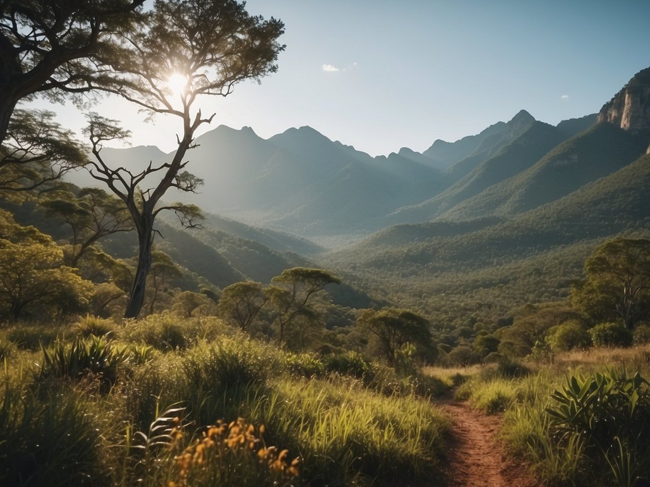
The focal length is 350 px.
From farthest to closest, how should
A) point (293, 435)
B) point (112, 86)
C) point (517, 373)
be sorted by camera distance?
point (112, 86) > point (517, 373) > point (293, 435)

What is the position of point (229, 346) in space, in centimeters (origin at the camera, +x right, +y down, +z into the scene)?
(-127, 138, 478)

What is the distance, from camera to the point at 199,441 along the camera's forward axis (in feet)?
7.78

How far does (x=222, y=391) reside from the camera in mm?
3767

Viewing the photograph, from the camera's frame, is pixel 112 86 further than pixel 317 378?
Yes

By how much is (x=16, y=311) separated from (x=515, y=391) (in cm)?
1724

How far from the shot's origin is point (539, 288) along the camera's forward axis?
76.5 m

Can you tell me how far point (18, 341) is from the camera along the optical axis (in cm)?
600

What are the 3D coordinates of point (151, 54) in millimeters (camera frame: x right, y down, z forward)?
(-5177, -5649, 10865)

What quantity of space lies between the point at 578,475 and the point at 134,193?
519 inches

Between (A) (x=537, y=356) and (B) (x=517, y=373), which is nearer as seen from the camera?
(B) (x=517, y=373)

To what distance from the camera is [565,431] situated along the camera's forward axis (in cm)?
352

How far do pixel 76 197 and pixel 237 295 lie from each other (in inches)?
559

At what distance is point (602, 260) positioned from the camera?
29.2 metres

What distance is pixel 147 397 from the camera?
3.26m

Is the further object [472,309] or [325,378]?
[472,309]

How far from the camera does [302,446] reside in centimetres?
286

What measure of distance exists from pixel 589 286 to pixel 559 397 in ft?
110

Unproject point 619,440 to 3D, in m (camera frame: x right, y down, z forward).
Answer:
(2.62, 1.75, 3.02)

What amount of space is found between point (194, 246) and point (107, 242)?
2240cm

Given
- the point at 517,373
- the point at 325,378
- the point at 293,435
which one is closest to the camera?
the point at 293,435

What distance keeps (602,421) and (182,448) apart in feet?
12.9

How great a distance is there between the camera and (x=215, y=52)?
1127cm
